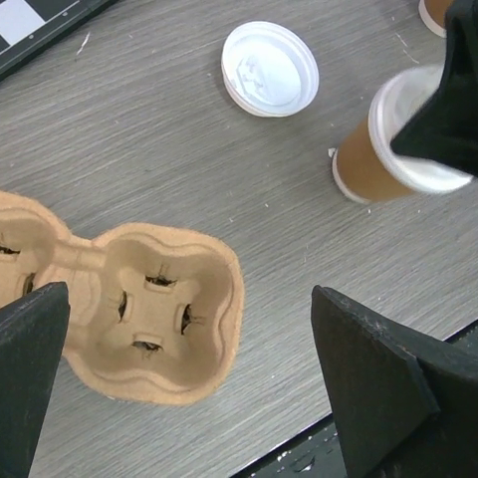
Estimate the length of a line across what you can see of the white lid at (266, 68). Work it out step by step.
Actual size ≈ 8.8 cm
Endpoints: (222, 68), (317, 68)
Size in pixels = 317 - 222 = 95 px
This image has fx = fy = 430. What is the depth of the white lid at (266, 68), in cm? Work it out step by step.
Depth = focal length · actual size / size in pixels = 430 · 8.8 / 95 = 39.8 cm
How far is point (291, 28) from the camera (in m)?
0.414
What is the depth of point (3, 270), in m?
0.289
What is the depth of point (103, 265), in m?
0.268
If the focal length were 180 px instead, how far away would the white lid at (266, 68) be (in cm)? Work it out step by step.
Depth = focal length · actual size / size in pixels = 180 · 8.8 / 95 = 16.7 cm
